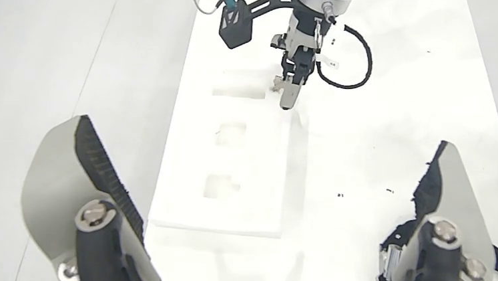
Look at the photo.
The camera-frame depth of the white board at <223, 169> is 510 mm.
